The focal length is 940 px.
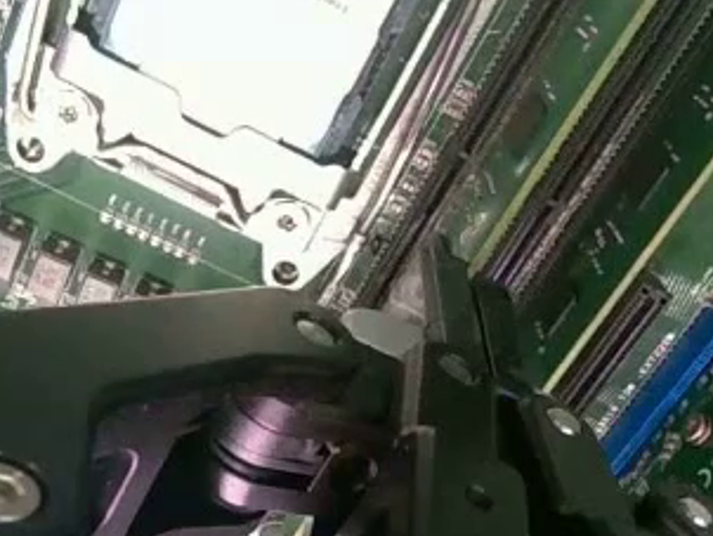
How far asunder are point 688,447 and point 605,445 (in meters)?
0.03

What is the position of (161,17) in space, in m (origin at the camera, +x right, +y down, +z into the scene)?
(-0.035, -0.044, 0.173)

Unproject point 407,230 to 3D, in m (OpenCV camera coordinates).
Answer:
(0.011, -0.007, 0.194)

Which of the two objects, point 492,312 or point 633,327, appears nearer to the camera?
point 492,312

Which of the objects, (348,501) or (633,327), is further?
(633,327)

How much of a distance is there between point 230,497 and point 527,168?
8.9 centimetres

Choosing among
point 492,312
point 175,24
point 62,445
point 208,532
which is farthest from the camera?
point 175,24

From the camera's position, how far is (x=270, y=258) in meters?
0.20

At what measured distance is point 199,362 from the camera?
99mm

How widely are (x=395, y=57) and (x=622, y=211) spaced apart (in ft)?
0.17

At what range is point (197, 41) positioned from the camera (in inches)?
6.86

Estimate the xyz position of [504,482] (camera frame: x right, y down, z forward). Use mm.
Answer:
(16, 23, 98)

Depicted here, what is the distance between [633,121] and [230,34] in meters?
0.08

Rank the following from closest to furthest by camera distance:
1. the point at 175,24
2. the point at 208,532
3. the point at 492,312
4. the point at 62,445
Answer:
the point at 62,445, the point at 208,532, the point at 492,312, the point at 175,24

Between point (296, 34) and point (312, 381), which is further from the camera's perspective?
point (296, 34)

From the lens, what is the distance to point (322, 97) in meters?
0.18

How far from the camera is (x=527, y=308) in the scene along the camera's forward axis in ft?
0.65

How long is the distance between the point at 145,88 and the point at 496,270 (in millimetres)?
78

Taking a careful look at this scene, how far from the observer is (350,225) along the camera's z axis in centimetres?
19.4

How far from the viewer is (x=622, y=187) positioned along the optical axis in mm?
181

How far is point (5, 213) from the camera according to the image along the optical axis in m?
0.20

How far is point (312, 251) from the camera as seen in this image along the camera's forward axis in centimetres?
19.6

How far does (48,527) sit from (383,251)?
132 millimetres
